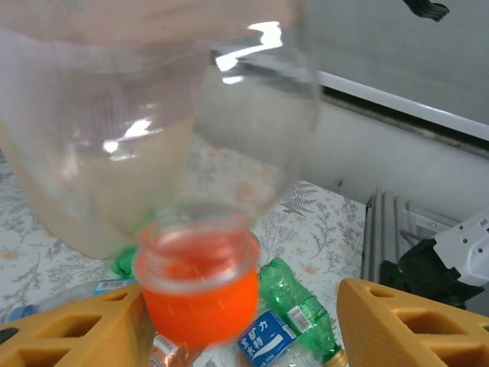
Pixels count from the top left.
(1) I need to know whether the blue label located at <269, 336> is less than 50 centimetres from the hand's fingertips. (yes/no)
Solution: Yes.
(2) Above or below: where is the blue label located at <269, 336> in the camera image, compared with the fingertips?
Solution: Below.
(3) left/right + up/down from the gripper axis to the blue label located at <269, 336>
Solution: 2.9 centimetres to the right; 24.2 centimetres down.
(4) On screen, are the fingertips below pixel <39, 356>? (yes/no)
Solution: No.
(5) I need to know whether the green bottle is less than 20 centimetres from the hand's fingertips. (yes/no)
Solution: No.
